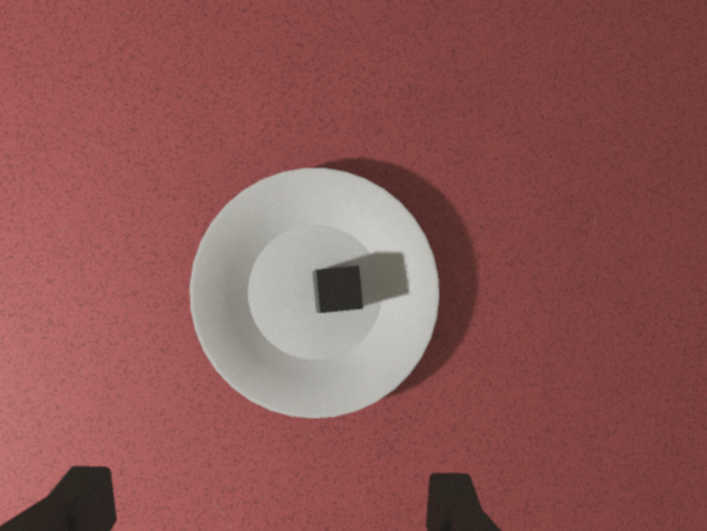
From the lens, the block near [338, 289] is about 0.360 metres away.
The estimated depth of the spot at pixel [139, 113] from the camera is 0.381 metres.
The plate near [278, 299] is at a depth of 0.383 metres.
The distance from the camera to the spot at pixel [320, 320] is 0.387 metres.
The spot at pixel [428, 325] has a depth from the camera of 0.383 metres.
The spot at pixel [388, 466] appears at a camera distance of 0.392 metres.
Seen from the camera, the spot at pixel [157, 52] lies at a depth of 0.386 metres.
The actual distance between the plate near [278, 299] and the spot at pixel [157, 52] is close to 0.209 metres.
